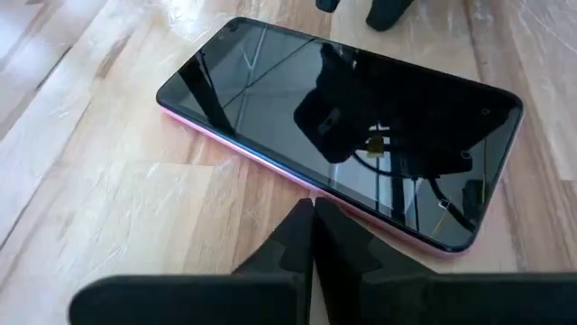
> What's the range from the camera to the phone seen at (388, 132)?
Estimated at 11.7 cm.
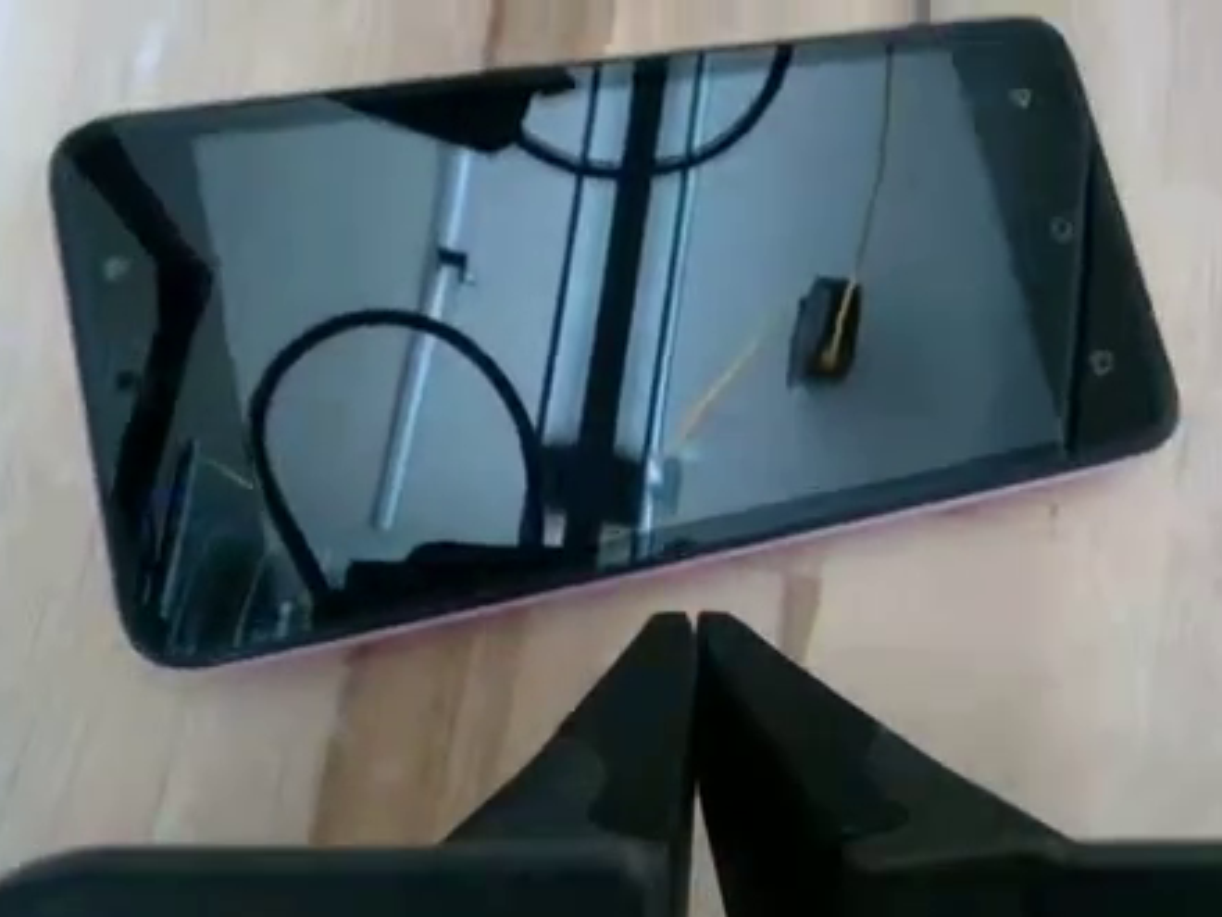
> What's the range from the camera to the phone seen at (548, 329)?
Estimated at 12.3 cm.
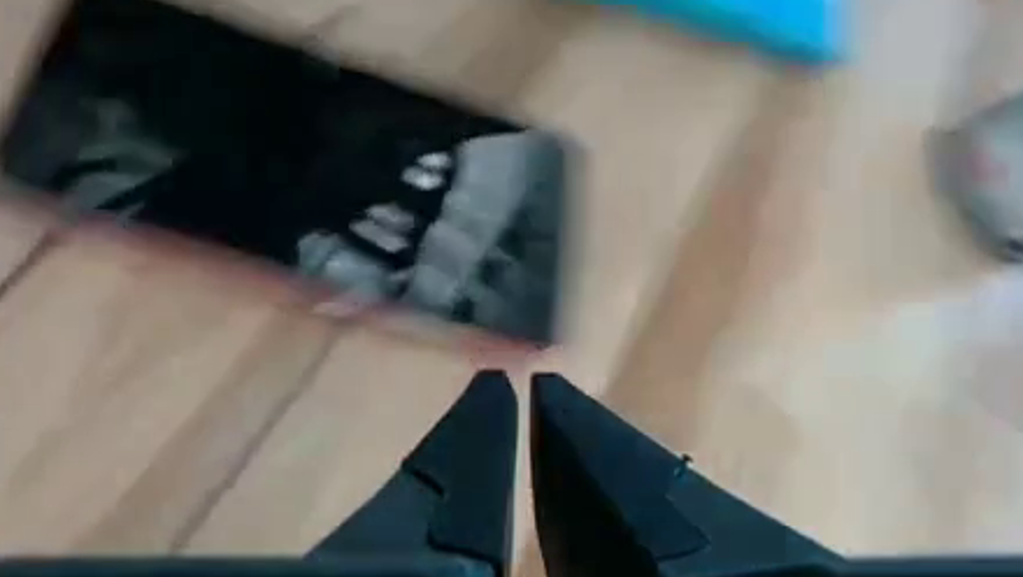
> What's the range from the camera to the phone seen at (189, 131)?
Estimated at 18.7 cm.
